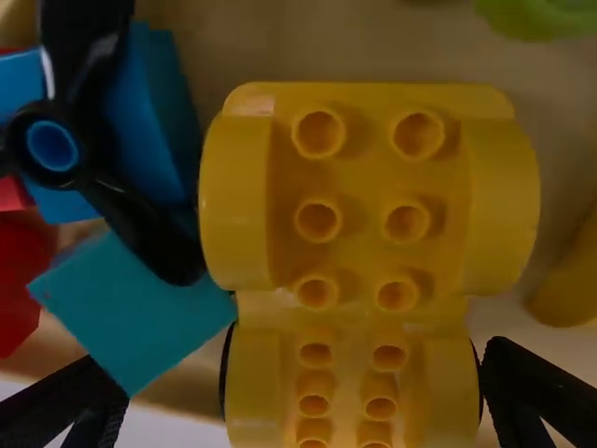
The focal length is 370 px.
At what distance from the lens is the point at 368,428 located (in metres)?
0.094

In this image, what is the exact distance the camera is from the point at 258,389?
0.270 ft

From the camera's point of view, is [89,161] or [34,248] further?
[34,248]

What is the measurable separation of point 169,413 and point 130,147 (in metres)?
0.084

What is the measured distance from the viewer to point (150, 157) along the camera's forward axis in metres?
0.069

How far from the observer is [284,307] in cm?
8.2

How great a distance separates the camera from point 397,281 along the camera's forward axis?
0.240ft

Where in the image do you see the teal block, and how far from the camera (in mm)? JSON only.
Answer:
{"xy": [141, 313], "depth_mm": 76}

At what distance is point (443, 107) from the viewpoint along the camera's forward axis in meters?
0.064

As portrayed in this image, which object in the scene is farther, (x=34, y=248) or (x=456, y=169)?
(x=34, y=248)

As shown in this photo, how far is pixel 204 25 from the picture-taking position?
0.077m

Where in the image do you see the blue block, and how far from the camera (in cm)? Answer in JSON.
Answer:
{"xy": [141, 112], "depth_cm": 6.5}

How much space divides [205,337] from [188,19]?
2.74 inches

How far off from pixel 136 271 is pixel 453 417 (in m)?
0.075

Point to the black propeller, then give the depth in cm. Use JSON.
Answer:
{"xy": [135, 225], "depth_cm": 6.9}

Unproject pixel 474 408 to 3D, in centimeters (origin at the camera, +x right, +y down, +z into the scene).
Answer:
(3.7, 4.0, 7.9)

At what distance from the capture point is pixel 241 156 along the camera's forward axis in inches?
2.43

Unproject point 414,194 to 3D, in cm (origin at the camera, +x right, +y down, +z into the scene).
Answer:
(2.0, -0.6, 6.8)

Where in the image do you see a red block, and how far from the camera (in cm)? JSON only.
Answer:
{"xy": [19, 281], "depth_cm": 9.3}

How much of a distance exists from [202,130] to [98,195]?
3.0 centimetres
